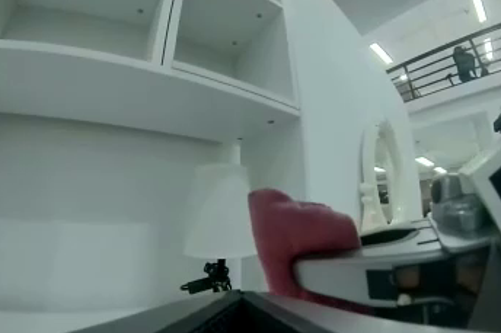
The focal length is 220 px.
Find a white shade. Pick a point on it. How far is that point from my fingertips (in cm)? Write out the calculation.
Where the fingertips would meet: at (253, 283), depth: about 11.0 cm
White shade: at (219, 231), depth: about 35.6 cm
Ahead = object depth - fingertip depth = 35.6 - 11.0 = 24.6 cm
Right of the fingertips: about -4.0 cm
Down from the fingertips: about 2.7 cm
Straight-line distance = sqrt(ahead^2 + right^2 + down^2) = sqrt(24.6^2 + (-4.0)^2 + 2.7^2) = 25.1 cm
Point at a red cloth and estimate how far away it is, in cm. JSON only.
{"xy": [290, 229], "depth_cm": 13.8}
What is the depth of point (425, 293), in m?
0.078
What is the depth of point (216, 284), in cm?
40.2
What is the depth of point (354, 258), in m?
0.104
